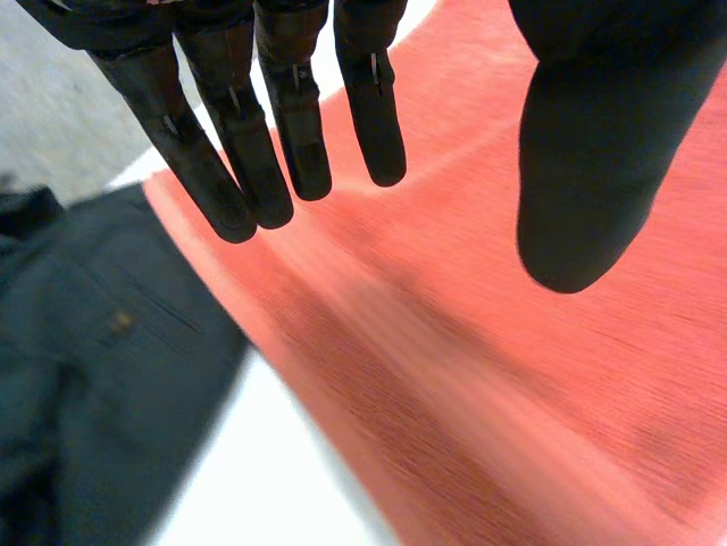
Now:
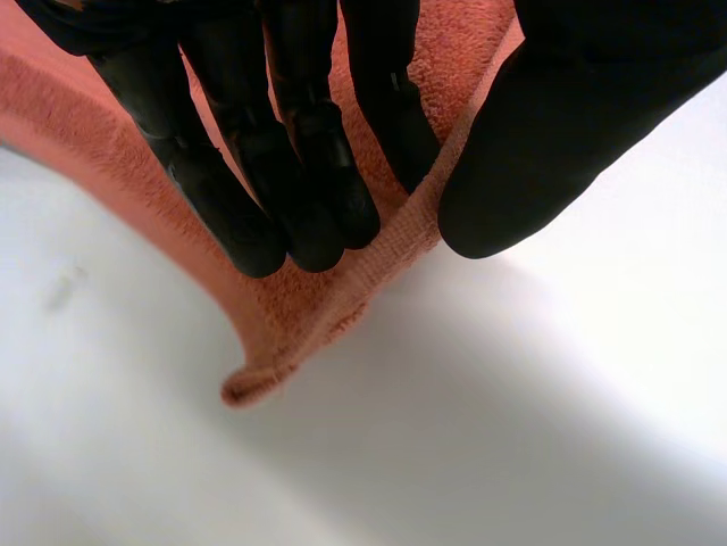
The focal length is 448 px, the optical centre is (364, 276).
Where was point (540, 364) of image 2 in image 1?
out of view
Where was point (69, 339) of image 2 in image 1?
out of view
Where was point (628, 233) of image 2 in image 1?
out of view
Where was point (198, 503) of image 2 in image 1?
out of view
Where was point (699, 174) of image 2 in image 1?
out of view
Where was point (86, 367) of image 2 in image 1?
out of view
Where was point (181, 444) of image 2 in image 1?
out of view
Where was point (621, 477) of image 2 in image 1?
out of view
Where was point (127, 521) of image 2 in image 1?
out of view
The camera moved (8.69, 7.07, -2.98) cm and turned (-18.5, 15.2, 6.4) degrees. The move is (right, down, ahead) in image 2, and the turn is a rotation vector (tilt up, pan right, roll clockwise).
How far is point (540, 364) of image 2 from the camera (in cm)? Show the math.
Match in image 1: out of view, so can't triangulate
Estimated depth: about 18.1 cm
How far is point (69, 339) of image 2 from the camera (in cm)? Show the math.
Match in image 1: out of view, so can't triangulate
Estimated depth: about 20.4 cm
